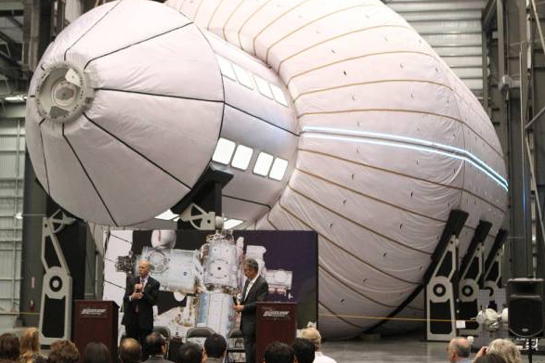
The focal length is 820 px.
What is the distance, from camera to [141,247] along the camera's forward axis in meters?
12.8

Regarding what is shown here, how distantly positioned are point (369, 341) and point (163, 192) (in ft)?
24.6

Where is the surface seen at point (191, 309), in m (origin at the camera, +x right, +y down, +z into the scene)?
(-1.22, 1.93, 12.38)

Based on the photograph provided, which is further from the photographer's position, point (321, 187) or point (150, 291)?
point (321, 187)

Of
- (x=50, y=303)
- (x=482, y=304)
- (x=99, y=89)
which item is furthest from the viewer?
(x=482, y=304)

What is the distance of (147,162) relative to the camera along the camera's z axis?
11935 millimetres

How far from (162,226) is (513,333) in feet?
21.5

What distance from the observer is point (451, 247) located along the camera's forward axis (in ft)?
55.7

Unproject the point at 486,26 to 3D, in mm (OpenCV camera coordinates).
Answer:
(9161, -6625, 35477)

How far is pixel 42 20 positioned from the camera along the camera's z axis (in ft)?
79.0

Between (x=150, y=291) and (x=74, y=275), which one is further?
(x=74, y=275)

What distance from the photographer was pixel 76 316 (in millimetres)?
9879

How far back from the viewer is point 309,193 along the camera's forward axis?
14.9 m

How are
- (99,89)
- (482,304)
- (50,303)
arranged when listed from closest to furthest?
1. (99,89)
2. (50,303)
3. (482,304)

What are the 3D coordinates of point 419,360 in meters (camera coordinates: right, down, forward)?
(2.52, 3.08, 14.16)

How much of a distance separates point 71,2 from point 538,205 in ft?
53.9

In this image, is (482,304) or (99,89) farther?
(482,304)

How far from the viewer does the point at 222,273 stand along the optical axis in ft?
40.5

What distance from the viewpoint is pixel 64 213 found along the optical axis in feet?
47.6

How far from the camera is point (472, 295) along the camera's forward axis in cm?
2124

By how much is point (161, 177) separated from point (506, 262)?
22.7 meters

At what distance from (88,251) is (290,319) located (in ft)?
57.8

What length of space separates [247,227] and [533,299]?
6.36 meters
